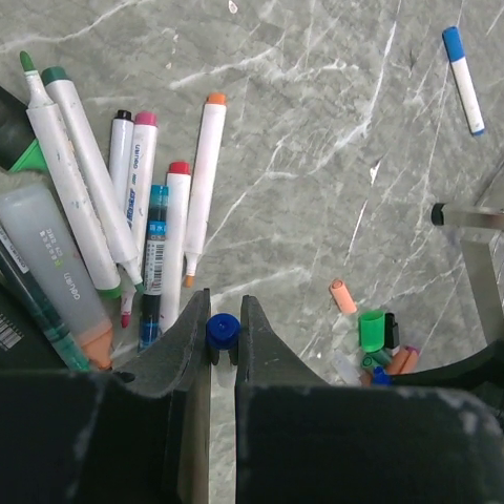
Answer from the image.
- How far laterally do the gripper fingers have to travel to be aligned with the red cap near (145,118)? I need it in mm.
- 48 millimeters left.
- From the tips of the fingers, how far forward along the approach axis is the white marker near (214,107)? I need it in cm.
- 13.2 centimeters.
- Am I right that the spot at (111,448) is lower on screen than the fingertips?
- Yes.
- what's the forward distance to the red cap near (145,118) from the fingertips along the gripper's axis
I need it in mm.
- 105 millimeters.
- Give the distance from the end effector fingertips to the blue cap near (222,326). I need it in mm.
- 35 millimeters.
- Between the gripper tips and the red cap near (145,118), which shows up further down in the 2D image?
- The gripper tips.
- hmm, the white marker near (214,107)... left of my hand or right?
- Left.
